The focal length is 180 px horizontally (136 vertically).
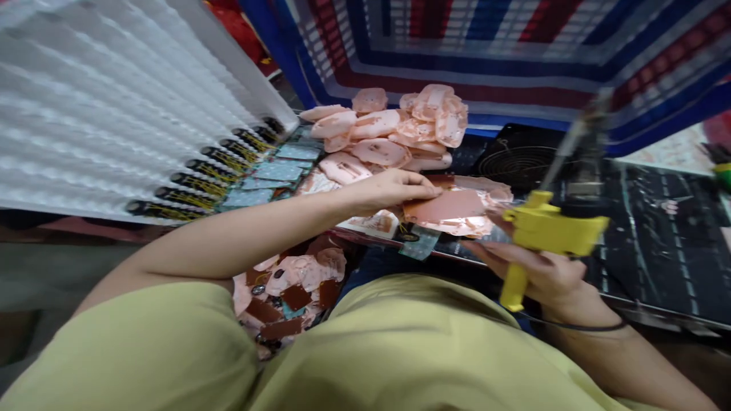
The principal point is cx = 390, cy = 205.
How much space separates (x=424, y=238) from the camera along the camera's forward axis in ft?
0.93

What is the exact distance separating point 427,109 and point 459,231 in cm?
30.0

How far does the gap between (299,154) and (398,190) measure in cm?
25.8

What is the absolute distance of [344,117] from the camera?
0.34 meters

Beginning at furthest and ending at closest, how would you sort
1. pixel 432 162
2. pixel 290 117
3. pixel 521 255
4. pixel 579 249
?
pixel 290 117, pixel 432 162, pixel 521 255, pixel 579 249

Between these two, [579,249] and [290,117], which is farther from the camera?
[290,117]

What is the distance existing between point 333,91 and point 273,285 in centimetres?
64.6

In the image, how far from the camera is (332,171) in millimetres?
347

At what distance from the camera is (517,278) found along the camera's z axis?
0.516 feet

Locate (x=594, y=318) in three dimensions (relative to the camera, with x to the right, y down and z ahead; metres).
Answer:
(0.190, 0.140, 0.169)

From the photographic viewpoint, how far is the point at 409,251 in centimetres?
28.3

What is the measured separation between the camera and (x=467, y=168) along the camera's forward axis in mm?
355

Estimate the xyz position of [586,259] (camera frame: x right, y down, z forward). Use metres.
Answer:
(0.297, 0.109, 0.275)

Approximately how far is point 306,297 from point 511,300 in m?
0.46

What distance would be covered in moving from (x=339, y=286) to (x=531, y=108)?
711 millimetres

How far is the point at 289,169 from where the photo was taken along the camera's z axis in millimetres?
321

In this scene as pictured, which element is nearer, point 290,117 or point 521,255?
point 521,255

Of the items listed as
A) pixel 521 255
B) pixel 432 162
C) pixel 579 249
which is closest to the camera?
pixel 579 249

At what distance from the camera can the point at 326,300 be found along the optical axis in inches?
18.04

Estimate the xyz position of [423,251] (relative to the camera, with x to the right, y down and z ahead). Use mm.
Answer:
(52, 96, 281)

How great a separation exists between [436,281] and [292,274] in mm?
346

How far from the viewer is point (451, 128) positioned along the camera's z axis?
1.038ft
